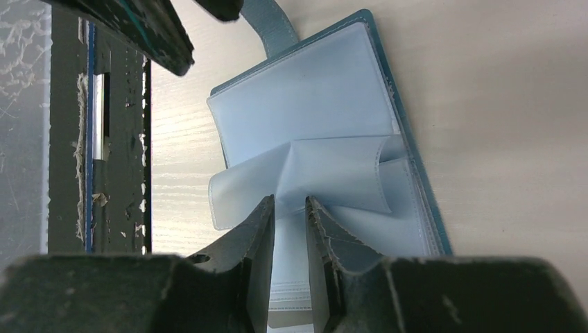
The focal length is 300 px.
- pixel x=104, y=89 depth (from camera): 23.7 cm
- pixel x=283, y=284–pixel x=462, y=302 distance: 13.8 cm
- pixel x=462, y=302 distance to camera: 3.1 cm
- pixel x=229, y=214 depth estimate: 16.6 cm
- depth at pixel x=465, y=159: 13.2 cm
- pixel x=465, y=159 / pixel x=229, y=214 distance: 12.0 cm
